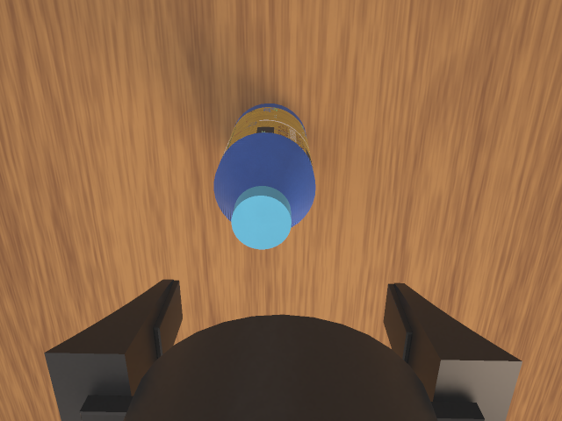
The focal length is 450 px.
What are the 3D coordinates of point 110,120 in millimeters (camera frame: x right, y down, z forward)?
(-136, -72, 355)

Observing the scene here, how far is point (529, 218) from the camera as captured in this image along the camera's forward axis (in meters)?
0.390

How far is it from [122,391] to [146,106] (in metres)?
0.279

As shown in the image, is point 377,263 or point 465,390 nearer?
point 465,390

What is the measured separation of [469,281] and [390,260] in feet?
0.262

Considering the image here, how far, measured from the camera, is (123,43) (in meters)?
0.331

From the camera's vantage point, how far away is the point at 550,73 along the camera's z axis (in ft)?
1.113

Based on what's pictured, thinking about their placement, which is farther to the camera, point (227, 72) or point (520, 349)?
point (520, 349)

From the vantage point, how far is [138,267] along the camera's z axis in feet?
1.350

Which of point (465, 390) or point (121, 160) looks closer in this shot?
point (465, 390)

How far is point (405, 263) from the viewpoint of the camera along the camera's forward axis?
40.9cm

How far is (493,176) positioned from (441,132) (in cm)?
6.2

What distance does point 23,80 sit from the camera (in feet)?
1.123

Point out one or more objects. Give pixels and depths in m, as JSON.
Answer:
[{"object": "bottle", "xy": [265, 175], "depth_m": 0.236}]

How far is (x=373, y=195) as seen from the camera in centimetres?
38.1

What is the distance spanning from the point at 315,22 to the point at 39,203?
275 millimetres

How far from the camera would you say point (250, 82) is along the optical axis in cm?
34.2

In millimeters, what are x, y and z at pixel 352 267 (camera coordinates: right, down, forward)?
(66, 52, 411)
